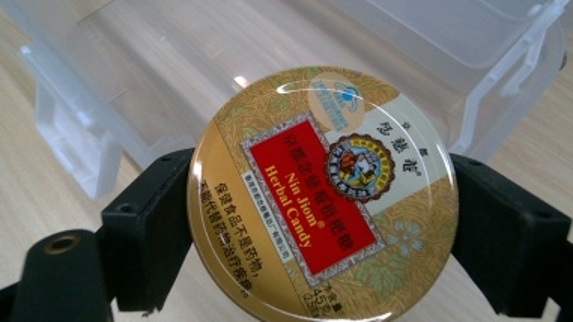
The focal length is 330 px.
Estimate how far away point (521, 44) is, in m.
0.12
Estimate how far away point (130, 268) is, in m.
0.06
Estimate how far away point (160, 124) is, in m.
0.25
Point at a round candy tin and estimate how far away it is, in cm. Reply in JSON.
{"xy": [324, 193], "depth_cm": 7.2}
